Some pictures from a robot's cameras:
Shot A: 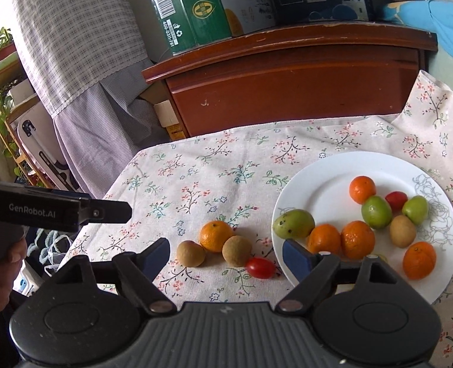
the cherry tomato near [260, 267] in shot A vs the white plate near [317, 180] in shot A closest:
cherry tomato
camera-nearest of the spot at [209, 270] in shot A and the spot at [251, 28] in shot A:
spot at [209, 270] in shot A
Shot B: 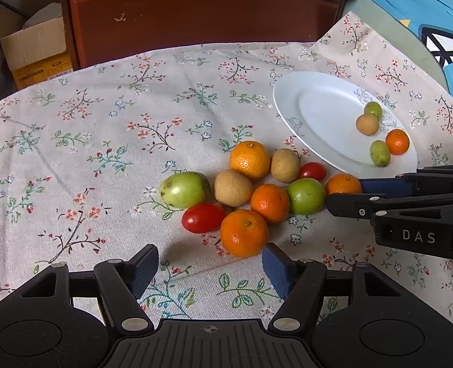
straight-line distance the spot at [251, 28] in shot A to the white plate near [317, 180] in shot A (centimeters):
28.9
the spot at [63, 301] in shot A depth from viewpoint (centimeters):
4.7
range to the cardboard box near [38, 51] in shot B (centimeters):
31.8
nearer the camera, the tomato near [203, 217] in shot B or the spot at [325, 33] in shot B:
tomato near [203, 217] in shot B
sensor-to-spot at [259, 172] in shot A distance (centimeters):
29.8
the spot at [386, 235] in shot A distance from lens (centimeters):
16.3
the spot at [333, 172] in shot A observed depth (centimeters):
24.1
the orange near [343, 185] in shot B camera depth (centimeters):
19.9
